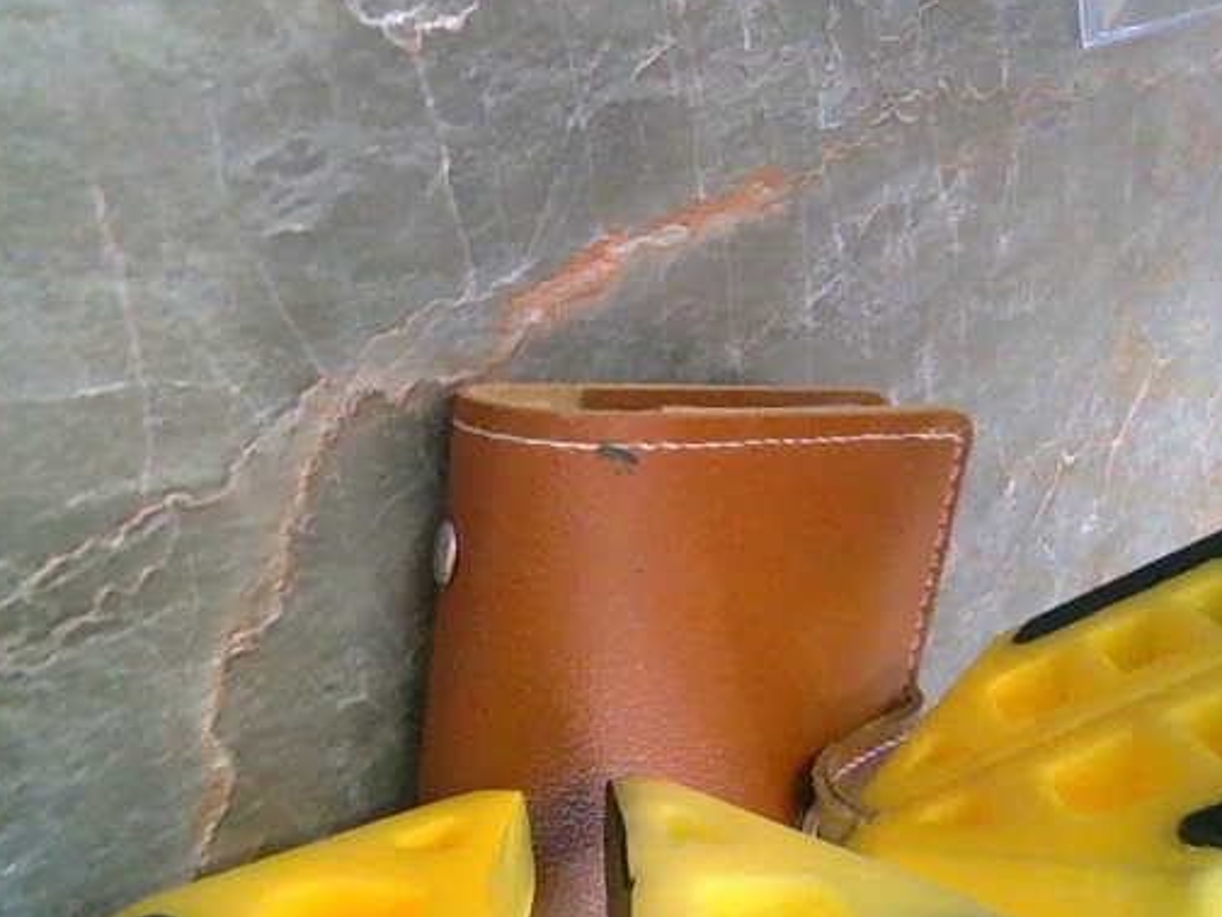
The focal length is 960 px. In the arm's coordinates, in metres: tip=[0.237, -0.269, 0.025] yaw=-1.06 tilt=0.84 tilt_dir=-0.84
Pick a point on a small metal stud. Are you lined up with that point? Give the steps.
Small metal stud: pixel (449, 544)
Spot straight below the gripper: (549, 829)
Gap right in the image ~ -0.002 m
Gap up in the image ~ 0.027 m
Image right, in the arm's axes = (cos(yaw), sin(yaw)) = (cos(-1.06), sin(-1.06)) = (0.489, -0.872)
Image up, in the arm's axes = (-sin(yaw), cos(yaw)) = (0.872, 0.489)
Move = gap right * image right + gap up * image up = -0.002 * (0.489, -0.872) + 0.027 * (0.872, 0.489) = (0.023, 0.015) m
New position = tip + move = (0.237, -0.269) + (0.023, 0.015) = (0.260, -0.254) m
Length of the move = sqrt(0.023**2 + 0.015**2) = 0.027 m
Lined up (within 0.02 m)? 0.027 >= 0.02, so no
